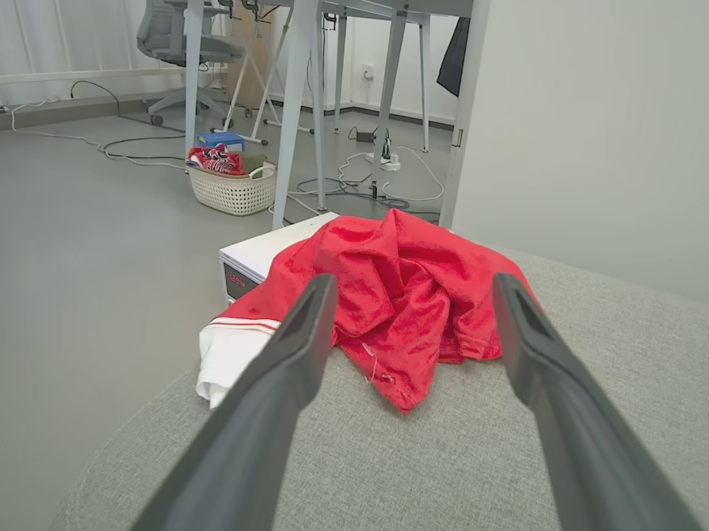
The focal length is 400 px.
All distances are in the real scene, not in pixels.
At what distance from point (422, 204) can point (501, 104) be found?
0.985m

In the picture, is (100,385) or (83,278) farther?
(83,278)

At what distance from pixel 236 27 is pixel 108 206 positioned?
164.8 centimetres

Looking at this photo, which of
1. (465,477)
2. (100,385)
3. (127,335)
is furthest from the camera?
(127,335)

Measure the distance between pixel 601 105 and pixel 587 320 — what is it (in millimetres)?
410

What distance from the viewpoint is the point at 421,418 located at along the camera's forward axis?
280 mm

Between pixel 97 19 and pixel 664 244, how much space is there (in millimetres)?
3210

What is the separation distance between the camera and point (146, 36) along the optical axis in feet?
7.531

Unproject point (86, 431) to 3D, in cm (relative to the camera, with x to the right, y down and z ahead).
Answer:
(-47.8, 29.9, 74.7)

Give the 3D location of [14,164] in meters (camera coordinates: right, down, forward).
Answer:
(-1.571, -0.469, 1.939)

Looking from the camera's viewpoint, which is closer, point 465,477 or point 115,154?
point 465,477

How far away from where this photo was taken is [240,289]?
89.2 cm

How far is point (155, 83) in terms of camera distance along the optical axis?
2962mm

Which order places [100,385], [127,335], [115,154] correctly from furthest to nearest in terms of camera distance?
[115,154]
[127,335]
[100,385]

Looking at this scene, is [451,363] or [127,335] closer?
[451,363]

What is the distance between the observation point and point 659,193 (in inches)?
22.99

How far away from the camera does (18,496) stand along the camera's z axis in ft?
2.117

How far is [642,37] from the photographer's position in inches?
20.38

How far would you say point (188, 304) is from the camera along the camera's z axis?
3.480 ft

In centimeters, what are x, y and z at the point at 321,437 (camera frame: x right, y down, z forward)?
(-2.2, 11.7, 27.3)

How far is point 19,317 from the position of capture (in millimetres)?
1011

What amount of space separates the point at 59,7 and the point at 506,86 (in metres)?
2.829

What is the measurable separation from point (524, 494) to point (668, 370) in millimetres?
189
